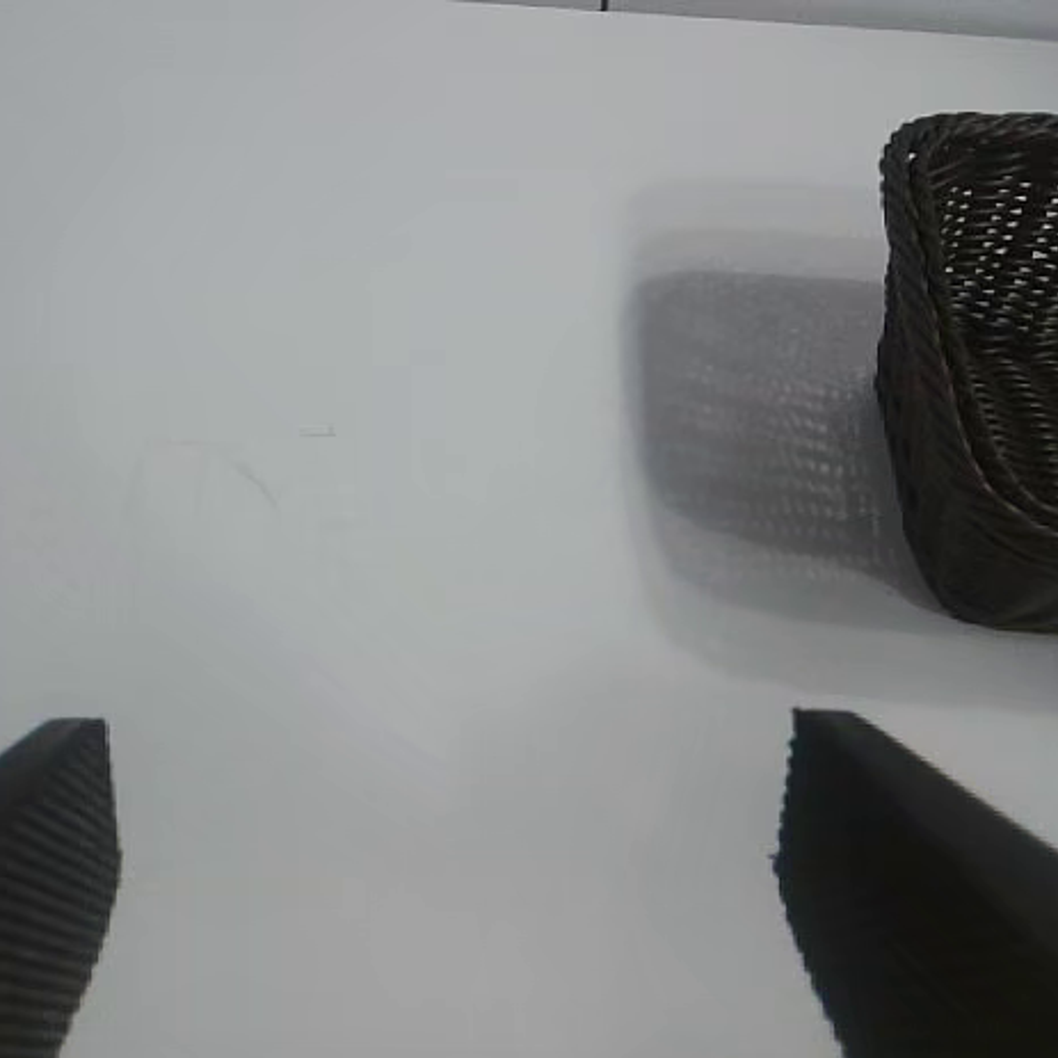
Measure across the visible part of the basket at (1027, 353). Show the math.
Actual size ≈ 18.9 cm
Edges: (1027, 115), (1027, 629)
Apparent size = 629 − 115 = 514 px
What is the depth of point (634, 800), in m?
0.373
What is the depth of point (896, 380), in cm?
43.6
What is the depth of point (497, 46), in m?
0.630
